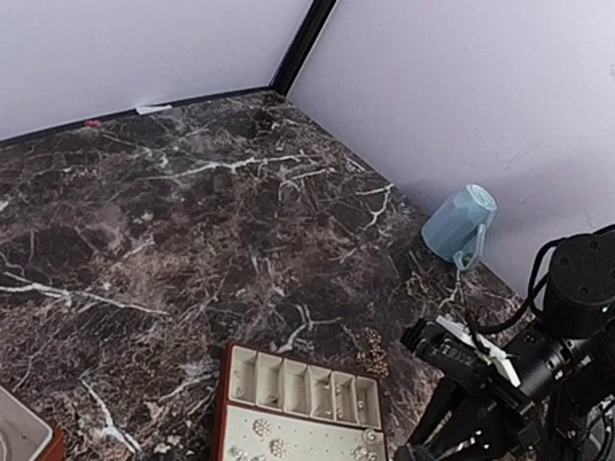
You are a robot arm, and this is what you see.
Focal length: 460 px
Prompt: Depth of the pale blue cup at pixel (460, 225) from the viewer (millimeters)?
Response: 669 millimeters

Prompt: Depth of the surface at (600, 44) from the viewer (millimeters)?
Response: 594 millimeters

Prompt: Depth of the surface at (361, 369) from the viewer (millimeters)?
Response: 465 millimeters

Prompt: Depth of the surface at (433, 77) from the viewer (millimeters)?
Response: 775 millimeters

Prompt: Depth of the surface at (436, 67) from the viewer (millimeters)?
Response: 766 millimeters

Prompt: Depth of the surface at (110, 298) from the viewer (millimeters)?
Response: 383 millimeters

